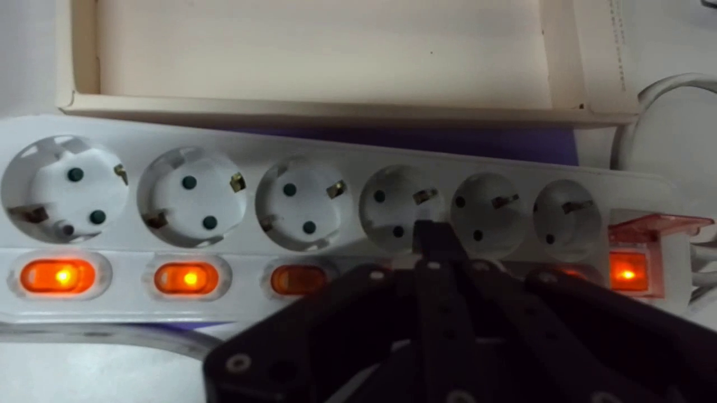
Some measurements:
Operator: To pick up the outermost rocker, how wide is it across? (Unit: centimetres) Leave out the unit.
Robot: 1.4
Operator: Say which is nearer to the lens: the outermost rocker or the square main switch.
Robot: outermost rocker
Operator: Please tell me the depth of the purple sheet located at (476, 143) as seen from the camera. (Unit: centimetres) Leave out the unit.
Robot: 23.3
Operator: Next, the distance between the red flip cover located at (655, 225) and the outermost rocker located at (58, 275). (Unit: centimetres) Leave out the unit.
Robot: 24.7
